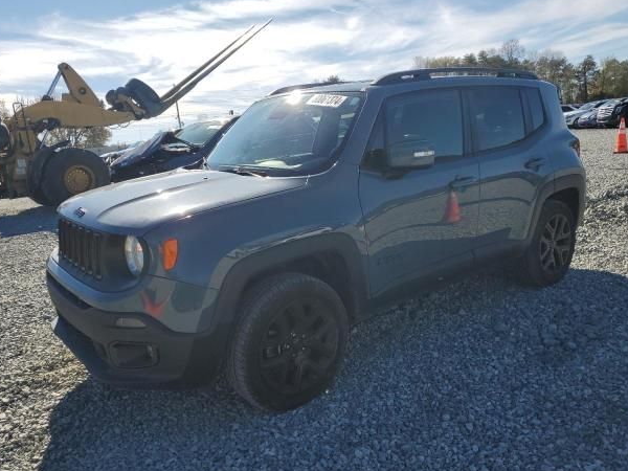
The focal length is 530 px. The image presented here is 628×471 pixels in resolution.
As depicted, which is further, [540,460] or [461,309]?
[461,309]

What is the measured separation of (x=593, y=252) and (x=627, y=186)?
3.41m

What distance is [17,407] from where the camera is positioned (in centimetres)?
323

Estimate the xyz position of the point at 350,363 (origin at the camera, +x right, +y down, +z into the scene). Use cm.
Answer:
(24, 86, 354)

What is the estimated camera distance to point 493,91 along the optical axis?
4.19 meters

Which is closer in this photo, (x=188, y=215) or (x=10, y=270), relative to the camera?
(x=188, y=215)

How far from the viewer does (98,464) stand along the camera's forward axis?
268 cm

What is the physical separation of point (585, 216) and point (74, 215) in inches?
248

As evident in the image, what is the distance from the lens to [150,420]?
3042 millimetres

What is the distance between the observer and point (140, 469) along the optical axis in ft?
8.63

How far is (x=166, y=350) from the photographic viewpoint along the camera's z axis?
2605mm

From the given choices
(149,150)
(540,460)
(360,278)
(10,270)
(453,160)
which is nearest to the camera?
(540,460)

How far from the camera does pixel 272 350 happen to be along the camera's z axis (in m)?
2.91

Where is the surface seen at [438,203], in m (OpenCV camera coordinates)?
(0.85, -0.22, 3.60)

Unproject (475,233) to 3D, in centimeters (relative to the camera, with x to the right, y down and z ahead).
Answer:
(120, -1, 391)

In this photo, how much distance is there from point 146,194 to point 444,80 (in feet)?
7.42

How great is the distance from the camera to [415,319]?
4166 millimetres

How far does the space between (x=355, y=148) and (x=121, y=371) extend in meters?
1.83

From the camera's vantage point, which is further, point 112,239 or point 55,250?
point 55,250

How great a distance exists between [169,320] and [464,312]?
255 centimetres

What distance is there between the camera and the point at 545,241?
458 centimetres

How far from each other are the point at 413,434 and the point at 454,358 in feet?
2.94

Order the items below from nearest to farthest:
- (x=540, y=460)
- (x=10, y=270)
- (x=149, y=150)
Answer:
(x=540, y=460) → (x=10, y=270) → (x=149, y=150)
